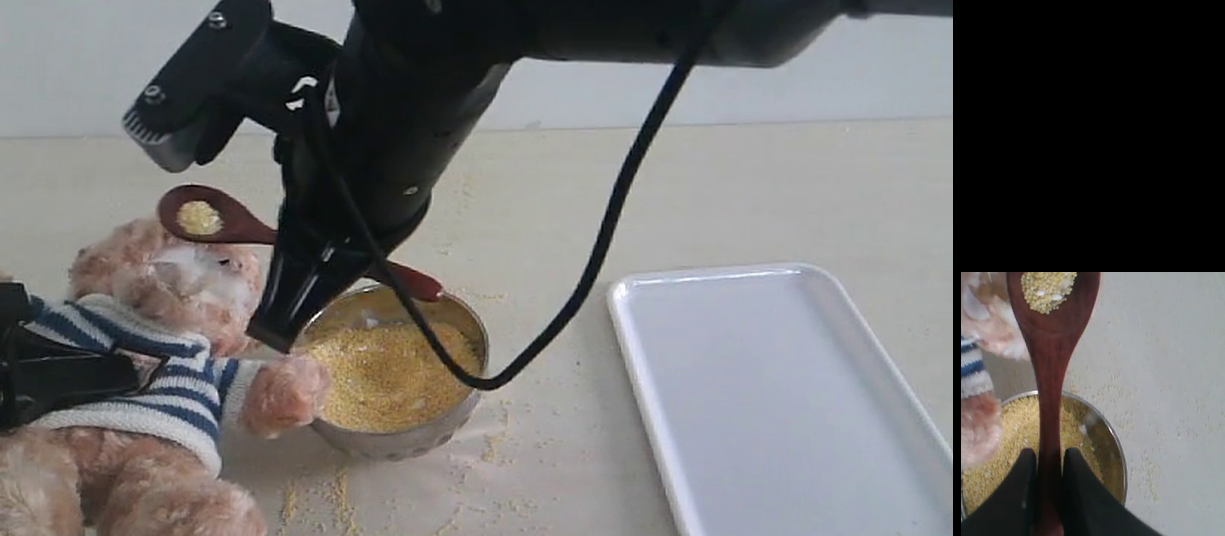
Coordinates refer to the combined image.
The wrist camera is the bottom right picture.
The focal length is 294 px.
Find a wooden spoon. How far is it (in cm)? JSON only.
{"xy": [1051, 344], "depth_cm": 10.9}
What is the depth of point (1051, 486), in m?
0.102
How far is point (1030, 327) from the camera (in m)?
0.109
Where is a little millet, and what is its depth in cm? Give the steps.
Position in the image: (1047, 277)
Endpoints: (1022, 287), (1072, 287)
Span in pixels = 1072 - 1022 = 50 px
Physical span ≈ 1.9 cm
Distance = focal length · physical span / span in pixels = 294 · 1.9 / 50 = 11.2 cm
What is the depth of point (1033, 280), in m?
0.110
